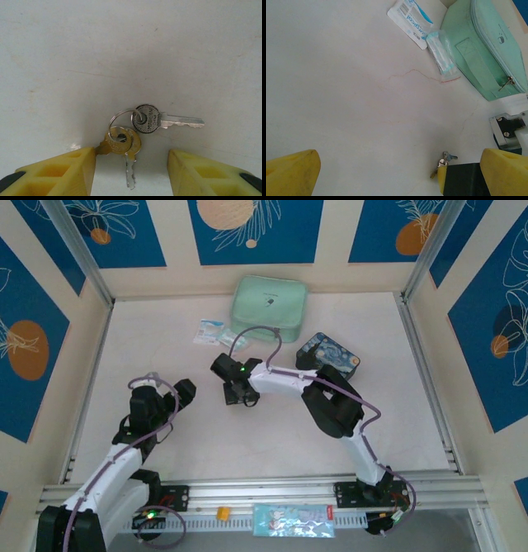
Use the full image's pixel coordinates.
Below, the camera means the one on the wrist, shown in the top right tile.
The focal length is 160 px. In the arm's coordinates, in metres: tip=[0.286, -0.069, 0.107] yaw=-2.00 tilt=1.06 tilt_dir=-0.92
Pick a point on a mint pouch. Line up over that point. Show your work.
Mint pouch: at (483, 53)
Going straight down, the gripper lands at: (339, 163)
Offset right in the picture ≈ 0.247 m
Offset up in the picture ≈ 0.217 m
Picture right, in the arm's axes = (cos(yaw), sin(yaw)) = (cos(-2.00), sin(-2.00)) = (-0.416, -0.909)
Picture up, in the arm's axes = (-sin(yaw), cos(yaw)) = (0.909, -0.416)
Move = offset right × picture right + offset up × picture up = 0.247 × (-0.416, -0.909) + 0.217 × (0.909, -0.416) = (0.095, -0.315) m
New position = tip + move = (0.286, -0.069) + (0.095, -0.315) = (0.381, -0.384) m
Length of the move = √(0.095² + (-0.315)²) = 0.329 m
Lined up already (within 0.02 m)? 0.329 ≥ 0.02, so no
